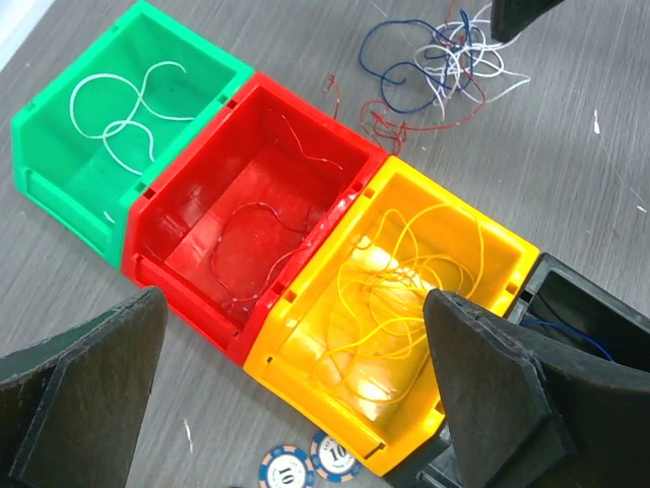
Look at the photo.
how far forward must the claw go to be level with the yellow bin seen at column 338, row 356 7.2 centimetres
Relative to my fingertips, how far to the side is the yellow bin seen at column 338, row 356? right by 2.5 centimetres
